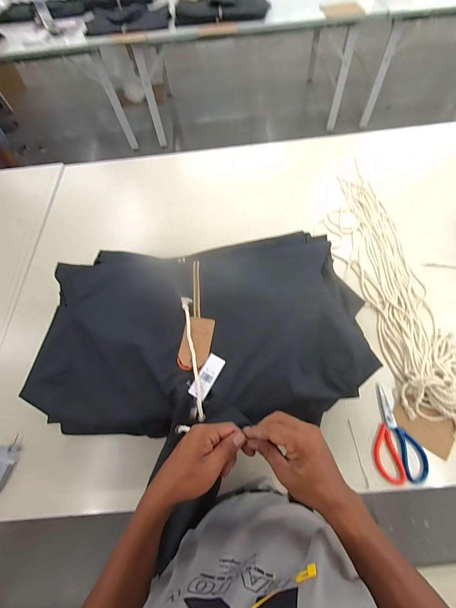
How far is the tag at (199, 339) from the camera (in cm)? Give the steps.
Opposite edges: (200, 317), (189, 371)
Real span across the view ≈ 10.9 cm
Span in pixels = √((200 - 189)² + (371 - 317)²) = 55 px
Focal length ≈ 270 px
Distance = focal length × real span / span in pixels = 270 × 10.9 / 55 = 53.5 cm
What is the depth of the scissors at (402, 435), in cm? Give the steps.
Opposite edges: (376, 392), (428, 471)
Real span across the view ≈ 20.7 cm
Span in pixels = √((428 - 376)² + (471 - 392)²) = 95 px
Distance = focal length × real span / span in pixels = 270 × 20.7 / 95 = 58.8 cm
